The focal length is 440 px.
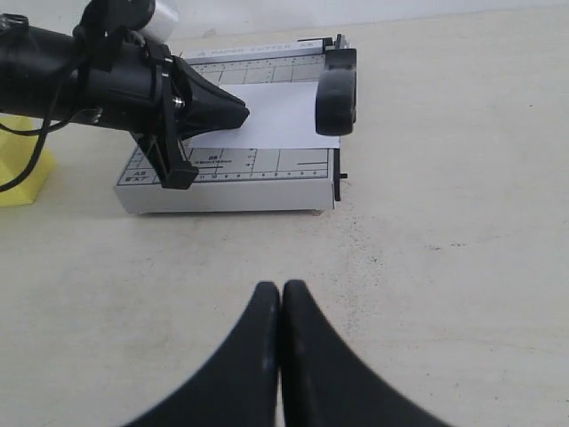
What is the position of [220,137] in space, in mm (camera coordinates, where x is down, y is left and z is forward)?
(-50, 55, 386)

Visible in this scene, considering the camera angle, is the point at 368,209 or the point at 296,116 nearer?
the point at 368,209

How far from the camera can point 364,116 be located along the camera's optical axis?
1.460 ft

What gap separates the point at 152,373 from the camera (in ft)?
0.91

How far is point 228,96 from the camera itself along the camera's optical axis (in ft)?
1.15

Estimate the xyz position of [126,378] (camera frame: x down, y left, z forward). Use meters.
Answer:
(0.115, 0.098, 0.276)

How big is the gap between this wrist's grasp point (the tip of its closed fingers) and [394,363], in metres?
0.17

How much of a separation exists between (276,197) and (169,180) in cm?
8.8

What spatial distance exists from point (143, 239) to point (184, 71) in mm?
140

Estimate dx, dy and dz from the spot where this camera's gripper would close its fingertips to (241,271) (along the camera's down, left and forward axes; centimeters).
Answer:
(2.5, 3.0, 20.3)

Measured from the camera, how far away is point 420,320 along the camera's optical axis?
277 millimetres

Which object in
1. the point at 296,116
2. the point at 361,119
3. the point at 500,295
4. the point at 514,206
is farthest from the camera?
the point at 361,119

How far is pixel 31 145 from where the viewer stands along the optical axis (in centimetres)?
42.0

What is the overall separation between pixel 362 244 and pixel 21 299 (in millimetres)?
259

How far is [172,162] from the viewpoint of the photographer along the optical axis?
28.8cm

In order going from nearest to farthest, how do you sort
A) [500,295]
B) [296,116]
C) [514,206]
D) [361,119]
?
[500,295]
[514,206]
[296,116]
[361,119]

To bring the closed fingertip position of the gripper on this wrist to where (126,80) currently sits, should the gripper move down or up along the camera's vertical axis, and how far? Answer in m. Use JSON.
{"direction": "up", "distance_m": 0.105}

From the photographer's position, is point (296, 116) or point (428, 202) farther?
point (296, 116)

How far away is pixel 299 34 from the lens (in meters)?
0.61

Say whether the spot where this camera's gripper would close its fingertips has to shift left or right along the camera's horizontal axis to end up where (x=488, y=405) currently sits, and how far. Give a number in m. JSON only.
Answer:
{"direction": "right", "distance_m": 0.110}

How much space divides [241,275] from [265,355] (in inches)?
9.59

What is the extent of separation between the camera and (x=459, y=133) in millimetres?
404

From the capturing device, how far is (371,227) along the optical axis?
1.106ft

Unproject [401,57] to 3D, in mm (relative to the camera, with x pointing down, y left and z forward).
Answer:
(-163, -140, 523)

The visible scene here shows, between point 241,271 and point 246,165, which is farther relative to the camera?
point 246,165

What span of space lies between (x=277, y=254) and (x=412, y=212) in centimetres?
11.1

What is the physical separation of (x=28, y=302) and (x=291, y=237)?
203 mm
